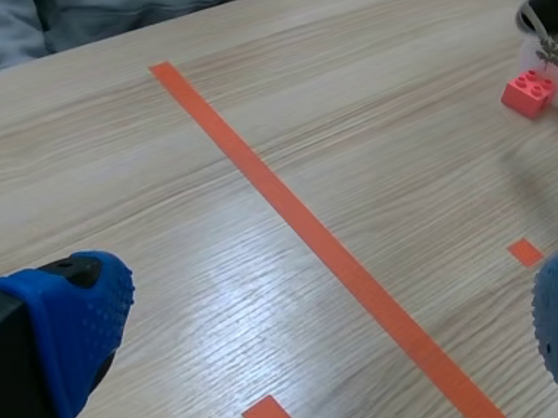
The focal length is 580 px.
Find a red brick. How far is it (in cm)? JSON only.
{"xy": [527, 91], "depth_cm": 48.7}
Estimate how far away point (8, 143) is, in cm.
44.9
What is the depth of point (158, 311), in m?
0.362
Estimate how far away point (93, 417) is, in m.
0.319
